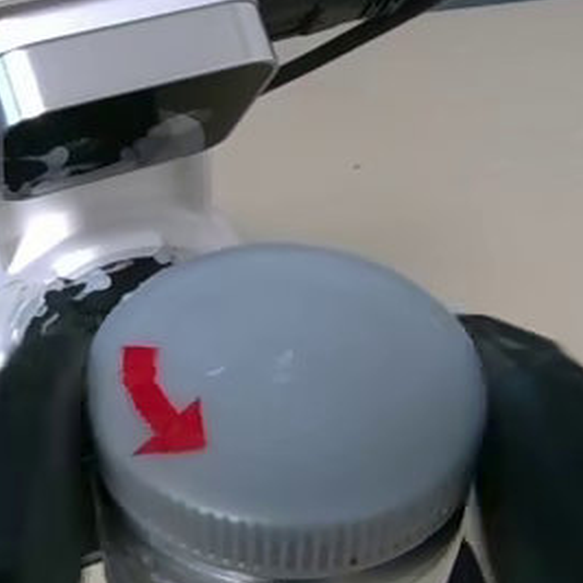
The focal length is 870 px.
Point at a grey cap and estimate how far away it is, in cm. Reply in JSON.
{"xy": [287, 394], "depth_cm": 9.9}
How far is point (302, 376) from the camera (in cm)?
10.0
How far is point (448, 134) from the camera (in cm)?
49.3
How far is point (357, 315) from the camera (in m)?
0.107
